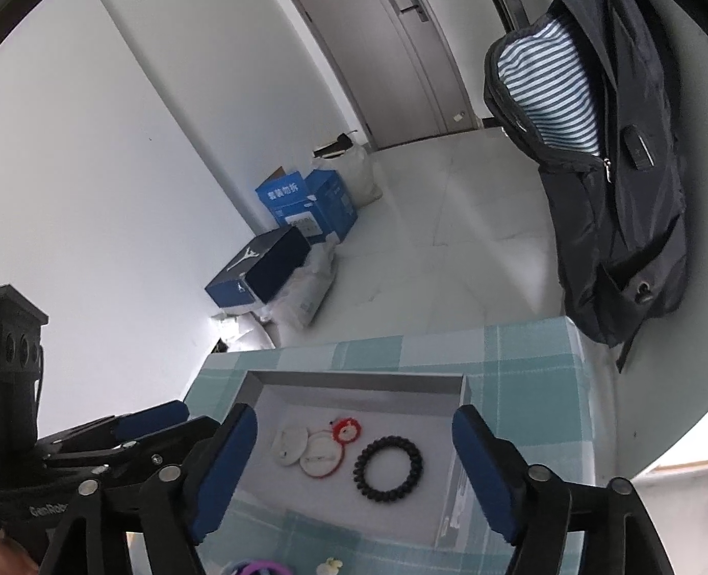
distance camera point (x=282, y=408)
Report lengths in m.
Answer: 0.275 metres, roughly.
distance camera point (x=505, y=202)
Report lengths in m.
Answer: 1.140 metres, roughly.
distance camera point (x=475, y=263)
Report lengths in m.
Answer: 0.959 metres, roughly.
